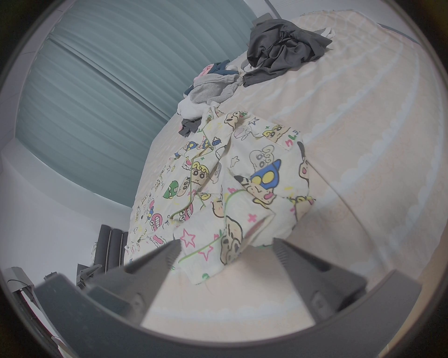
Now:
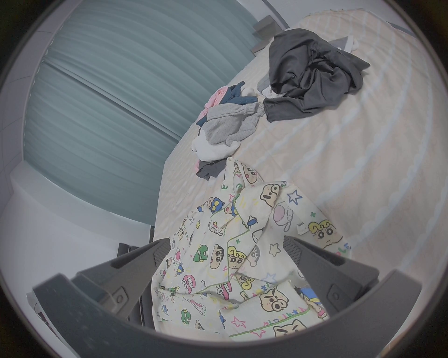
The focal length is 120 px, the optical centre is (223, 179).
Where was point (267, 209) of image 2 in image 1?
[229, 129]
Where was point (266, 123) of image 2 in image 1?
[242, 88]
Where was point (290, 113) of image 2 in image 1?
[261, 78]
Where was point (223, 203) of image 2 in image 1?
[197, 144]
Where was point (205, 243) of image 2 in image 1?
[177, 179]
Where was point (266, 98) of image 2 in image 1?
[246, 73]
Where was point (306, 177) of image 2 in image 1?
[264, 109]
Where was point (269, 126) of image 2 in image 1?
[244, 89]
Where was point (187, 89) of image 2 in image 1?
[181, 73]
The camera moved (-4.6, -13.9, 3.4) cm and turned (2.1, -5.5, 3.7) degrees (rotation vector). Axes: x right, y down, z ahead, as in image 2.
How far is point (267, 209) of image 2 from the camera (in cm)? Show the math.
Match in image 1: (229, 129)
Lens distortion: small
Corrected for the turn = (229, 129) rotated by (-2.1, 5.5, -3.7) degrees = (237, 133)
Parallax in y = 133 − 209 = -76 px
Pixels from centre = 133 − 179 = -46 px
Depth = (focal length × move down − pixels from centre × move ahead) / parallax = (120 × (-13.9) − (-46) × 3.4) / (-76) = (-1668 − (-156.4)) / (-76) = -1511.6 / (-76) = 19.9 cm
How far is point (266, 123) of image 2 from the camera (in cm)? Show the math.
Match in image 1: (242, 88)
Lens distortion: too large to triangulate
Depth by eye ≈ 32.0 cm
